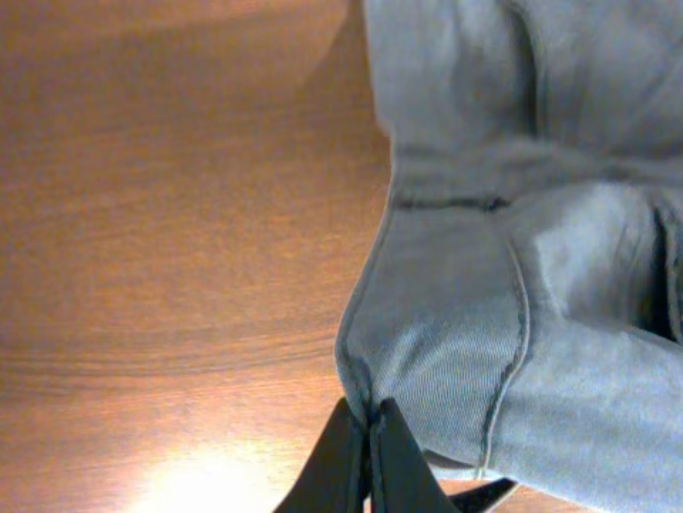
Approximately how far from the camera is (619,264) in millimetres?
261

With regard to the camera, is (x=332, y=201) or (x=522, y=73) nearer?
(x=522, y=73)

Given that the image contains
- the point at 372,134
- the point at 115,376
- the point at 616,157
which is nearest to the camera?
the point at 616,157

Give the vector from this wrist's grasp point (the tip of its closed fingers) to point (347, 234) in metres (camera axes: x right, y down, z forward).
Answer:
(0.000, -0.050, 0.250)

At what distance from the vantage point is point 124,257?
1.215 ft

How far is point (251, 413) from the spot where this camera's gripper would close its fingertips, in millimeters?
285

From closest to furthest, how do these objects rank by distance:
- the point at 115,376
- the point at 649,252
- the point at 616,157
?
the point at 649,252 < the point at 616,157 < the point at 115,376

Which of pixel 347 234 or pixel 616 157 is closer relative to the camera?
pixel 616 157

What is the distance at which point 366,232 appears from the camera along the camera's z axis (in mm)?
343

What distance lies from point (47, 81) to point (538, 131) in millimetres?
375

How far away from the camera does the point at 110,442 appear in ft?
1.23

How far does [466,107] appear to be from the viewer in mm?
299

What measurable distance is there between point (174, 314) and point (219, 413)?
8.4 cm

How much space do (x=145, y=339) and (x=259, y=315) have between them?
0.09 m

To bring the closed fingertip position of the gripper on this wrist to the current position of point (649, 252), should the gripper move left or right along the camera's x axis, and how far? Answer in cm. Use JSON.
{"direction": "right", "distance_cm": 18.0}

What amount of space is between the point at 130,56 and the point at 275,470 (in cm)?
33.9

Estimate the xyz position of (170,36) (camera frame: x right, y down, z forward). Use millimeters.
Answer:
(-132, -170, 363)

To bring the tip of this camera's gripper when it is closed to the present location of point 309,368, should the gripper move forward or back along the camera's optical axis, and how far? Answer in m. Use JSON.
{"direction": "forward", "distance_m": 0.255}

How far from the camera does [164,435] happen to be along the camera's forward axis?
0.37 m

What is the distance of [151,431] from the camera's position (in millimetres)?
369

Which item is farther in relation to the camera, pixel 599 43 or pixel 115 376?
pixel 115 376

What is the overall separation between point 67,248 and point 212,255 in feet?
0.39

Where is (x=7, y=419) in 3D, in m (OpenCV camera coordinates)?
(-0.268, 0.131, 0.386)

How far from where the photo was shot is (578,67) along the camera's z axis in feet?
0.93

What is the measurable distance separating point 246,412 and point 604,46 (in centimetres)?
35.5

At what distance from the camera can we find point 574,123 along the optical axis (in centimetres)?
28.9

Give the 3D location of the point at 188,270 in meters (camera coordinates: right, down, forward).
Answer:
(-0.117, 0.010, 0.363)
